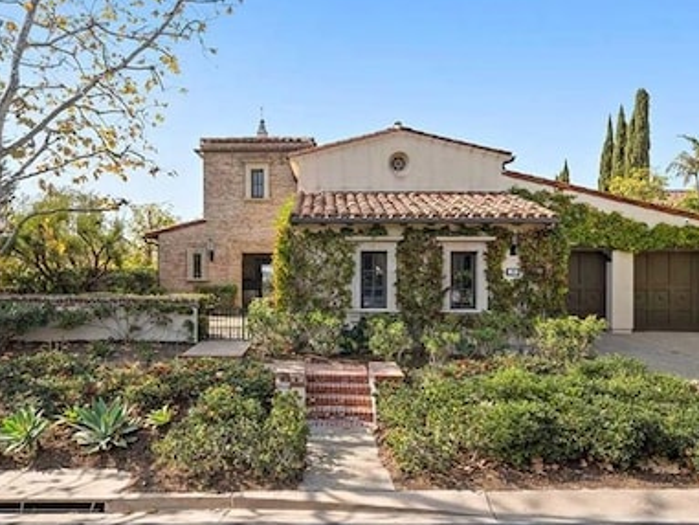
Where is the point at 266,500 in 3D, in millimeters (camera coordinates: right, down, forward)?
(-829, 2377, 5477)

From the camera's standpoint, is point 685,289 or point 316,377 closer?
point 316,377

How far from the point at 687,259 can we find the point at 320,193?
1111cm

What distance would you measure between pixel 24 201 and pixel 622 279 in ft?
64.3

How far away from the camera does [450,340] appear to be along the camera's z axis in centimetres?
1071

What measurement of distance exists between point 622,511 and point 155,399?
596 centimetres

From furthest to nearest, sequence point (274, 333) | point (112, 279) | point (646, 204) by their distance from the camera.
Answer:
point (112, 279)
point (646, 204)
point (274, 333)

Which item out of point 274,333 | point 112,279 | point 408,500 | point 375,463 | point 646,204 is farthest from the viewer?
point 112,279

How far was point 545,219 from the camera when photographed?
12507 millimetres

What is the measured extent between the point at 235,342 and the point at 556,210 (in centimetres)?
930

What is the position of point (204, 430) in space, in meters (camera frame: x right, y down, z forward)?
(-1.68, 1.95, 6.34)

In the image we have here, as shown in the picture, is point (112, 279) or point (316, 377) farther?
point (112, 279)

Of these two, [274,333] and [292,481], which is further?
[274,333]

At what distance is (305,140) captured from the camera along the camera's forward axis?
22449 mm

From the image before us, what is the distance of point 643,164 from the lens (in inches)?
1420

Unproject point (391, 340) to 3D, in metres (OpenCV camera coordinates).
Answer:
(0.80, 1.50, 10.63)

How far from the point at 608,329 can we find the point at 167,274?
15.8m

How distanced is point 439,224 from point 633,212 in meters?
6.87

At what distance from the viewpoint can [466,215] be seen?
40.9 ft

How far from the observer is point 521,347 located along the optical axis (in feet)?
38.6

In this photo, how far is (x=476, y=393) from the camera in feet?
24.6

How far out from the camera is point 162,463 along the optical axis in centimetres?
624

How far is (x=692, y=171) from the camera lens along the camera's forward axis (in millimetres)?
36047
